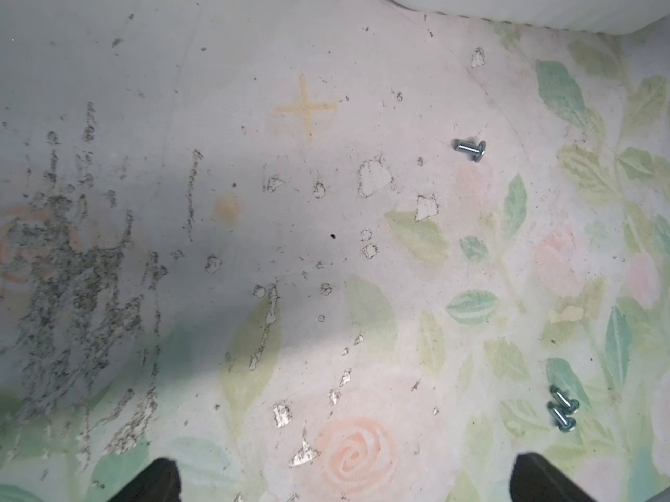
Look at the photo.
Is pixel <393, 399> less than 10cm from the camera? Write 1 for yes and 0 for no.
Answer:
0
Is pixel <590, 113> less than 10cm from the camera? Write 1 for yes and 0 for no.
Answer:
0
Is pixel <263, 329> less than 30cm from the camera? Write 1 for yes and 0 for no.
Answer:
1
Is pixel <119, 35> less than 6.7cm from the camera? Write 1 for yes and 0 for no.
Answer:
0
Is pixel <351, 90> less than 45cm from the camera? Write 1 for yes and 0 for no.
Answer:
1
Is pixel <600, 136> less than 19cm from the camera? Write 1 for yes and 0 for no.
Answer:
0
